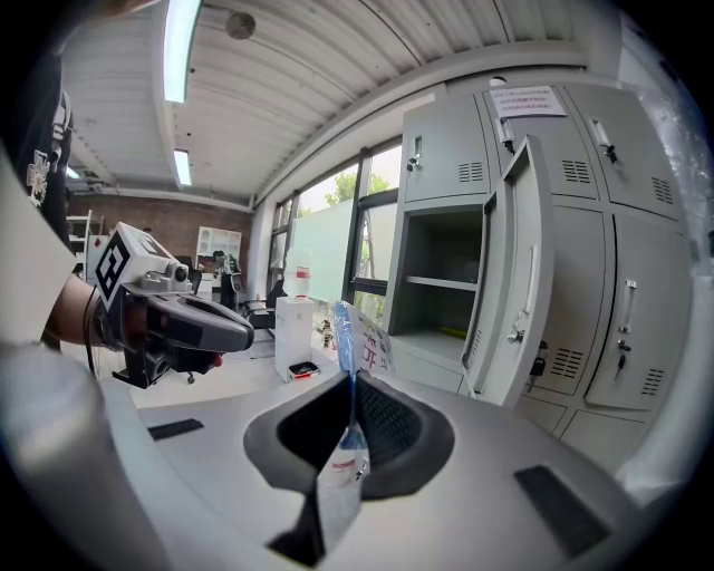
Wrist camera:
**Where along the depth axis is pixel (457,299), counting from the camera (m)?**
0.74 m.

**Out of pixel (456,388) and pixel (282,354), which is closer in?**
Pixel (456,388).

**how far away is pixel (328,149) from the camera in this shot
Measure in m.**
1.63 m.

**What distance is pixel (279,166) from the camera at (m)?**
2.35 m.

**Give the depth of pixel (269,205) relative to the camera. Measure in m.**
3.15 m.

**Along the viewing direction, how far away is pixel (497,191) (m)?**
0.26 m.

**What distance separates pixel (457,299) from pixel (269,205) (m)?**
3.83 m.

